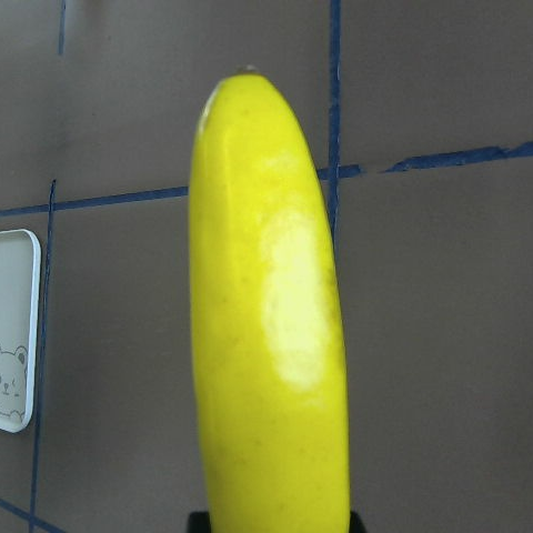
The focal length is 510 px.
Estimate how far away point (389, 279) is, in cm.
39.7
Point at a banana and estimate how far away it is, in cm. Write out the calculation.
Pixel: (265, 311)
Edge pixels: (191, 306), (337, 300)
Span in the image = √((337 − 191)² + (306 − 300)²) = 146 px
Physical span ≈ 3.4 cm
Distance from the camera = focal length × physical span / span in the image = 510 × 3.4 / 146 = 11.9 cm
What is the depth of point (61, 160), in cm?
66.6
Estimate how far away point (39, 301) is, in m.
0.671
